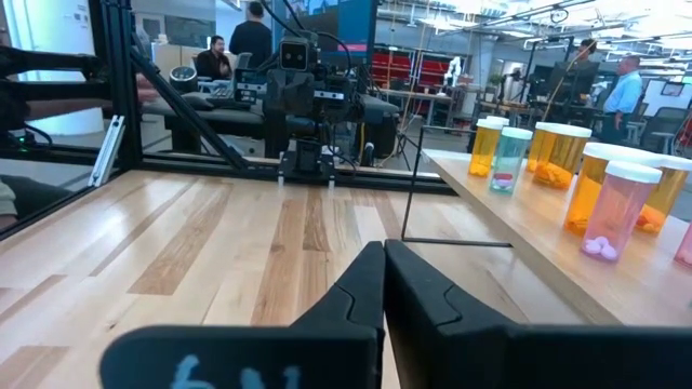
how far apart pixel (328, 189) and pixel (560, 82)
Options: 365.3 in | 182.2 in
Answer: 182.2 in
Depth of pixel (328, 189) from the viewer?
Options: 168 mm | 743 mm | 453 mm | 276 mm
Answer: 743 mm
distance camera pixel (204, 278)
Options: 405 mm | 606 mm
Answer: 405 mm
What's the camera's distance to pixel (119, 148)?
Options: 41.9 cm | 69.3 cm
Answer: 69.3 cm
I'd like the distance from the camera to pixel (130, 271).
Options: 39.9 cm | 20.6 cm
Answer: 39.9 cm
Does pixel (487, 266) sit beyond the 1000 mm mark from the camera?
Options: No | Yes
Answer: No
